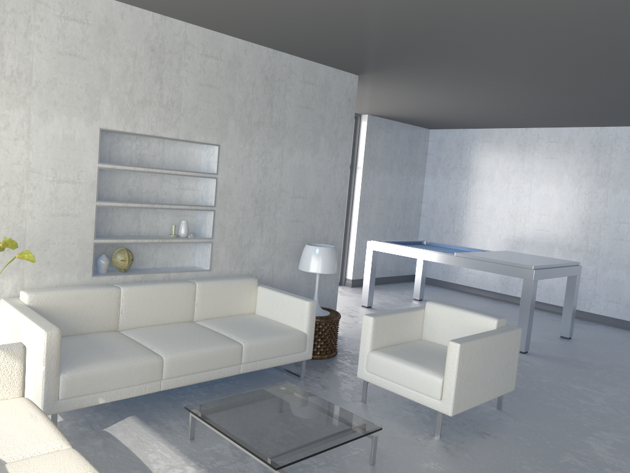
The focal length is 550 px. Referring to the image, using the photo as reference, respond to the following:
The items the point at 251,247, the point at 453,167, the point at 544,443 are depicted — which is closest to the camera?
the point at 544,443

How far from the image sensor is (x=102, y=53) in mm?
3522

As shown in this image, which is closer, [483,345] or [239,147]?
[483,345]

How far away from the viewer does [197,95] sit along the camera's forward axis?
4028 millimetres

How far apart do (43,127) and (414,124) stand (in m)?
6.03

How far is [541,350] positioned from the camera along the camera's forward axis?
5.43 m

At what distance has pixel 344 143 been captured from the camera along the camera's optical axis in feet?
17.0

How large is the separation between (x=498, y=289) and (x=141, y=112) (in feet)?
19.6

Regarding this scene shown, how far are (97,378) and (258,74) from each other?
2.63 m

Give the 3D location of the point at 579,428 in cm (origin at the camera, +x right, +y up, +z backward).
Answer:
(174, -126, -357)

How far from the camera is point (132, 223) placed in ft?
13.2

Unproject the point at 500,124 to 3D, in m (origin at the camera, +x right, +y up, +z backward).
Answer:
(2.56, 1.55, -7.54)

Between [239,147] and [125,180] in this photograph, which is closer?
[125,180]

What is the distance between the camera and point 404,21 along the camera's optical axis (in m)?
3.44

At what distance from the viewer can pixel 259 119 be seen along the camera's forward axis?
14.6ft

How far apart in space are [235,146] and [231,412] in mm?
2180

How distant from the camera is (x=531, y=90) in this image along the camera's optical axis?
16.9 feet

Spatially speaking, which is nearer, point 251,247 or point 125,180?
point 125,180

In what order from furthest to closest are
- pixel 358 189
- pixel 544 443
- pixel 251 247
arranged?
pixel 358 189 → pixel 251 247 → pixel 544 443

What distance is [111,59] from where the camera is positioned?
3.56m

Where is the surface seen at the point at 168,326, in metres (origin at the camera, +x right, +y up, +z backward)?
(-1.00, -0.62, -3.74)

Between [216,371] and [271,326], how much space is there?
65 centimetres

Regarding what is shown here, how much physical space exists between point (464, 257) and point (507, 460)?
9.56ft
